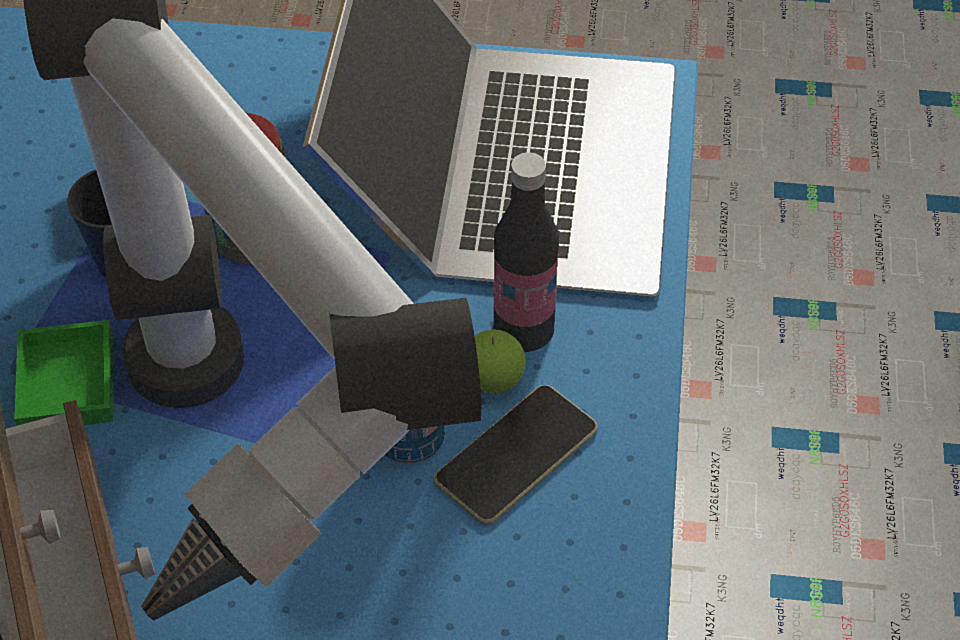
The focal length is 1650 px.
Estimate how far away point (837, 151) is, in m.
2.836
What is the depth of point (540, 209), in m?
1.480
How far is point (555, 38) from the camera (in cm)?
301.6
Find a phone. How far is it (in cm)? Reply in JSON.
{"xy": [515, 454], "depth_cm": 152.8}
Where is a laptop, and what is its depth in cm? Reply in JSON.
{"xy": [461, 135], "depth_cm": 178.0}
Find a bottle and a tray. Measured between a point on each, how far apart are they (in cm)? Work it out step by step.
Bottle: at (526, 258), depth ≈ 150.4 cm
Tray: at (65, 372), depth ≈ 159.5 cm
Offset across the image ≈ 45.4 cm
Depth offset = 159.5 - 150.4 = 9.1 cm
Straight-line distance = √(offset across the image² + depth offset²) = √(45.4² + 9.1²) = 46.3 cm
